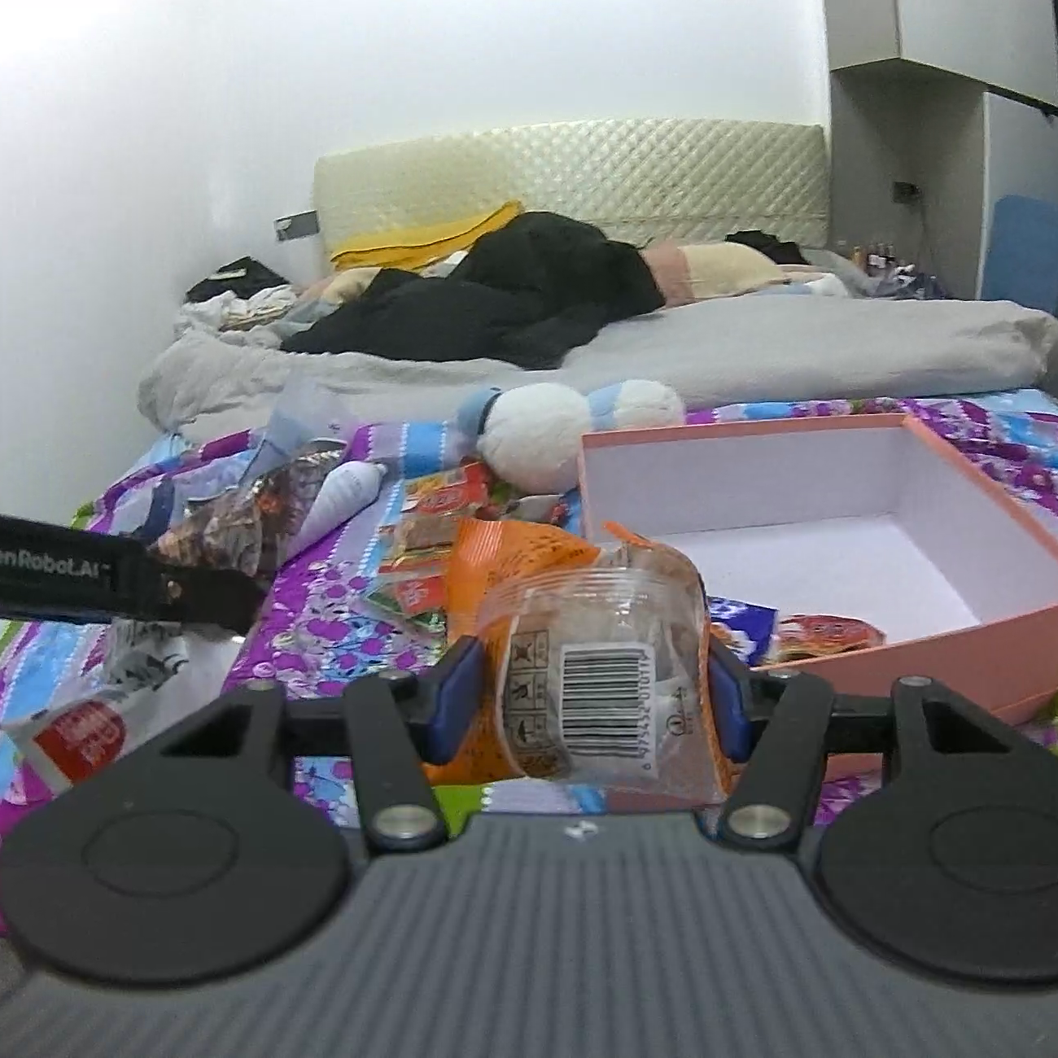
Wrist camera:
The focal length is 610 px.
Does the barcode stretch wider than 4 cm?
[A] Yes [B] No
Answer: B
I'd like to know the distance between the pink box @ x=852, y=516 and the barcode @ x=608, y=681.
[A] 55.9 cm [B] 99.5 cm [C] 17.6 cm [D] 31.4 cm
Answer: A
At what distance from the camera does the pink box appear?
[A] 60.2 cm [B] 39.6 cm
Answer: A
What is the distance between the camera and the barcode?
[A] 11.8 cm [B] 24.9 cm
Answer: A
